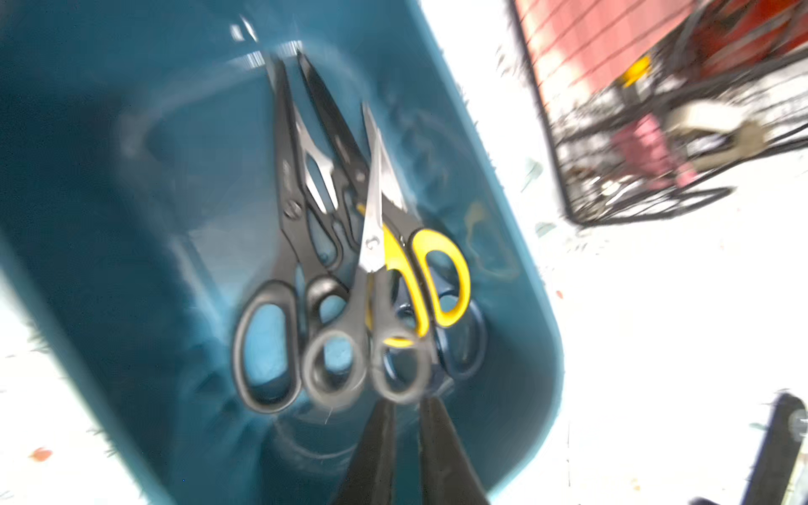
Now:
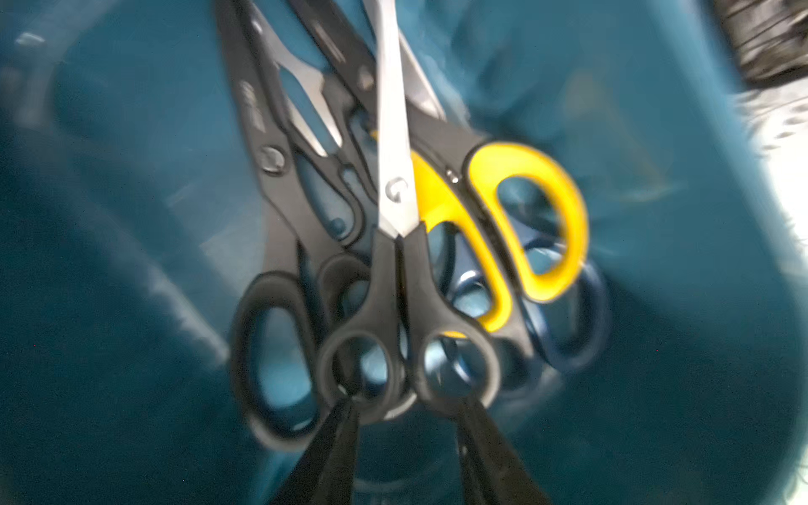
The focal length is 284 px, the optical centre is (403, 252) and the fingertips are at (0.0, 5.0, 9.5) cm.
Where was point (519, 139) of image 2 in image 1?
[441, 229]
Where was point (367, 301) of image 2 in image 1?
[346, 312]
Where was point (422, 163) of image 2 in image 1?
[387, 231]
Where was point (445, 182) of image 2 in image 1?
[398, 245]
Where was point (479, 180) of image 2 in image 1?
[417, 248]
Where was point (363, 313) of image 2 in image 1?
[344, 320]
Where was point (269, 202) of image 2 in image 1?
[284, 235]
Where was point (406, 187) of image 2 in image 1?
[378, 244]
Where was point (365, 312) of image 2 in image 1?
[345, 320]
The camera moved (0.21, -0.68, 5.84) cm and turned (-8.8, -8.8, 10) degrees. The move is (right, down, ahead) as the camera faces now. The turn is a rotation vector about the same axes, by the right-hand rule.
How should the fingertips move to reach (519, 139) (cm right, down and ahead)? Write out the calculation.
Match in image 1: (441, 229)
Lens distortion: small
Without the rotation = (441, 229) rotated by (8.8, 8.8, -10) degrees = (479, 172)
Parallax in x = 479 − 519 = -40 px
Pixels from centre = 479 − 403 = 76 px
Depth = (focal length × move right − pixels from centre × move ahead) / parallax = (284 × 0.21 − 76 × 5.84) / (-40) = (59.64 − 443.84) / (-40) = -384.2 / (-40) = 9.6 cm
Right of the camera ≈ 3.9 cm
Down from the camera ≈ -3.6 cm
From the fingertips = (right, down, depth) − fingertips = (3.9, -3.6, 9.6) − (0.0, 5.0, 9.5) = (3.9, -8.6, 0.1) cm
Between the fingers? no
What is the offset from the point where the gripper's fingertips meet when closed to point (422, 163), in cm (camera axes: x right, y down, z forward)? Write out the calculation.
Match in image 1: (387, 231)
Lens distortion: small, but non-square pixels can throw off triangulation
Depth by eye ≈ 9.0 cm
Right of the camera ≈ 0.6 cm
Down from the camera ≈ -2.6 cm
From the fingertips = (right, down, depth) − fingertips = (0.6, -2.6, 9.0) − (0.0, 5.0, 9.5) = (0.6, -7.6, -0.5) cm
Between the fingers? no
